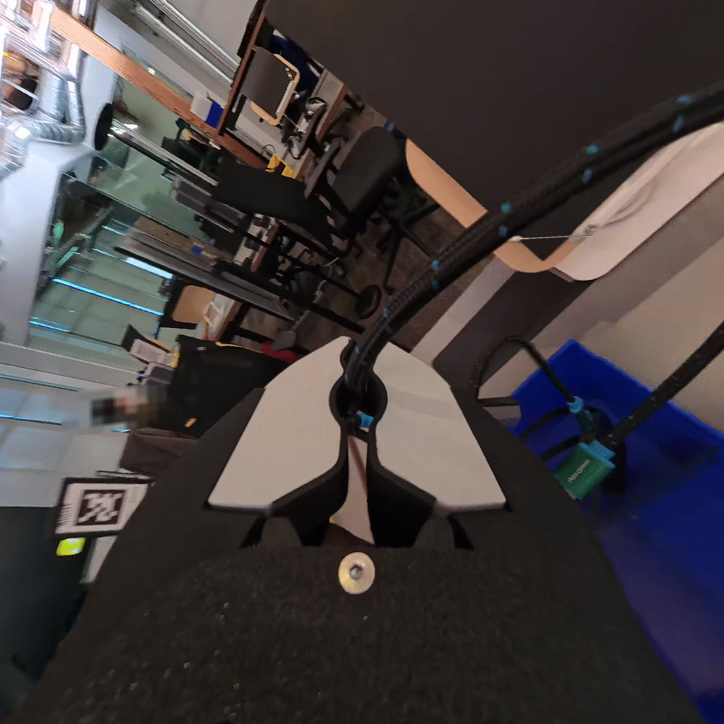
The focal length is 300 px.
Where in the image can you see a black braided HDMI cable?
(490, 219)

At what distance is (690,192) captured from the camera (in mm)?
381

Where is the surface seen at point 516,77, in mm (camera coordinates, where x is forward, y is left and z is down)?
(305, -155, -285)

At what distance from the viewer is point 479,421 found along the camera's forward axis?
0.273 ft

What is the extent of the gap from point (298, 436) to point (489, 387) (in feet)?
1.623

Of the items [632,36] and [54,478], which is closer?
[632,36]

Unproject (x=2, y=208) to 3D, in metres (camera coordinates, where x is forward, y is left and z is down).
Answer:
(3.648, 4.314, -1.841)

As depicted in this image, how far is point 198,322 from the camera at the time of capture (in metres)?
2.547

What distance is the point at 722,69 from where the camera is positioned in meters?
0.276

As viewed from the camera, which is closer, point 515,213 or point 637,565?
point 515,213

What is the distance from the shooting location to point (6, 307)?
4344mm

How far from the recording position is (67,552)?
258.4 cm

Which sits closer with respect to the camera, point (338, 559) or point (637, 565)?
point (338, 559)

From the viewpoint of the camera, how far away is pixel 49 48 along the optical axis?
2942 millimetres

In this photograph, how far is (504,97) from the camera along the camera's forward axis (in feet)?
1.022

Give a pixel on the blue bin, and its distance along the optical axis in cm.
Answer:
[666,568], 30.8 cm

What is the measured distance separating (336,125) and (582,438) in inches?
179.30

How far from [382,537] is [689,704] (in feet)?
1.638

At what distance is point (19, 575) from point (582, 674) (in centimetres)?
388.8

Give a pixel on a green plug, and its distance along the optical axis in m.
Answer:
[583,472], 0.263 m
